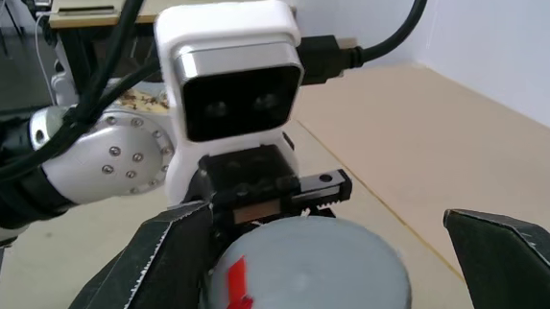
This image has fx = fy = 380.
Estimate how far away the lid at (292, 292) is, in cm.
8.9
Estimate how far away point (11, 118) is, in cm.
20.5
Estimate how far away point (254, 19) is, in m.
0.121
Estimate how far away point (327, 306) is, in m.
0.086
